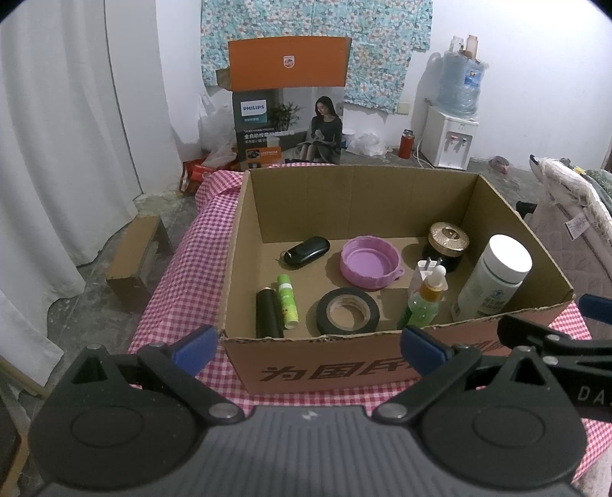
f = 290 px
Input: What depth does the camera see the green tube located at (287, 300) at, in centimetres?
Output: 30.4
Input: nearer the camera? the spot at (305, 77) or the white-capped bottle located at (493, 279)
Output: white-capped bottle located at (493, 279)
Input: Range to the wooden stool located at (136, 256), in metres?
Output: 0.796
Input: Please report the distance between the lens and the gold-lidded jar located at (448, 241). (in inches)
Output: 13.2
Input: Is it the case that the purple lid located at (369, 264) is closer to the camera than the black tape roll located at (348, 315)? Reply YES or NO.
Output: NO
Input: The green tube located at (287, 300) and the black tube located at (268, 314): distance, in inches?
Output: 1.0
